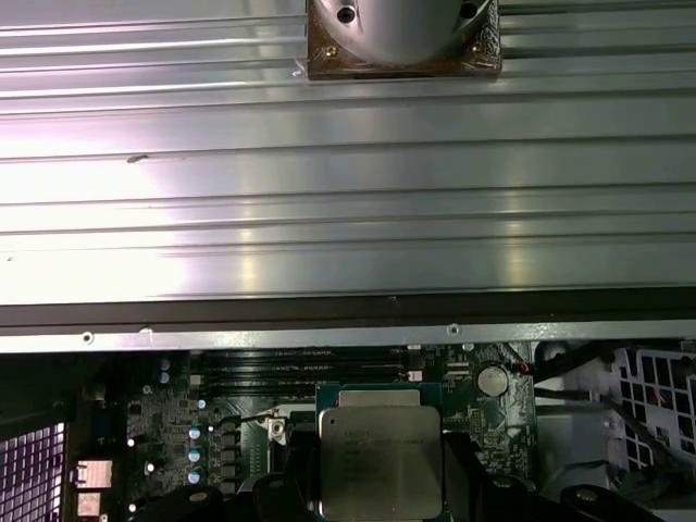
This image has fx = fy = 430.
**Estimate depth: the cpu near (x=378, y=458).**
about 5.8 inches

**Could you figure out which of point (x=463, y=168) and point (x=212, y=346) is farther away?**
point (x=463, y=168)

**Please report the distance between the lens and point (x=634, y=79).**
about 13.9 inches

